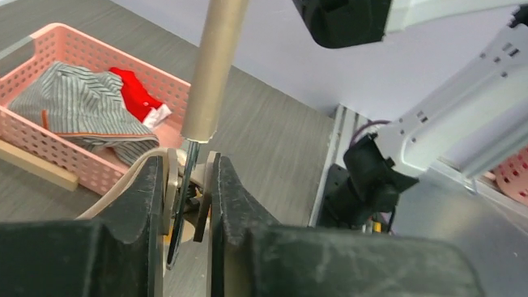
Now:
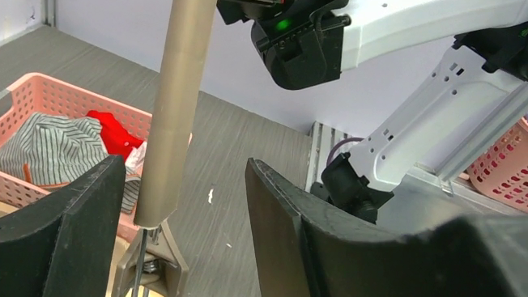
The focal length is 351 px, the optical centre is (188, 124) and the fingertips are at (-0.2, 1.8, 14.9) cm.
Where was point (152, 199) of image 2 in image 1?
[201, 116]
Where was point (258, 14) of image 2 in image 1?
out of view
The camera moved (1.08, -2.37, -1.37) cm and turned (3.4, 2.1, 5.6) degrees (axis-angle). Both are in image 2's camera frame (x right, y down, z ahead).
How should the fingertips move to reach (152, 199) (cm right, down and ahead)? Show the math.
Match in image 1: (201, 116)
Lens distortion: small
Corrected for the turn = (201, 116) rotated by (-3.4, -2.1, -5.6) degrees = (188, 136)
Shift in y = 136 - 199 = -63 px
Pixels from centre = 136 - 124 = 12 px
Depth = (focal length * move down - pixels from centre * move ahead) / shift = (351 * (-2.37) - 12 * (-1.37)) / (-63) = (-831.87 - (-16.44)) / (-63) = -815.43 / (-63) = 12.9 cm
Right of the camera = (x - centre x) * depth / focal length = (152 - 188) * 12.9 / 351 = -1.3 cm
Down from the camera = (y - centre y) * depth / focal length = (199 - 124) * 12.9 / 351 = 2.8 cm
From the fingertips = (right, down, depth) - fingertips = (-1.3, 2.8, 12.9) - (-0.2, 1.8, 14.9) = (-1.1, 1.0, -2.0) cm
If I closed now, would that point be between the fingertips? yes
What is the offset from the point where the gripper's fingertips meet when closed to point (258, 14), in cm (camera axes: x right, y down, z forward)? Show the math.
Match in image 1: out of view, so can't triangulate
Estimated depth ≈ 29.1 cm
Right of the camera = (x - centre x) * depth / focal length = (258 - 188) * 29.1 / 351 = 5.8 cm
Down from the camera = (y - centre y) * depth / focal length = (14 - 124) * 29.1 / 351 = -9.1 cm
From the fingertips = (right, down, depth) - fingertips = (5.8, -9.1, 29.1) - (-0.2, 1.8, 14.9) = (6.0, -10.9, 14.2) cm
If I closed now, would that point be between the fingertips? no
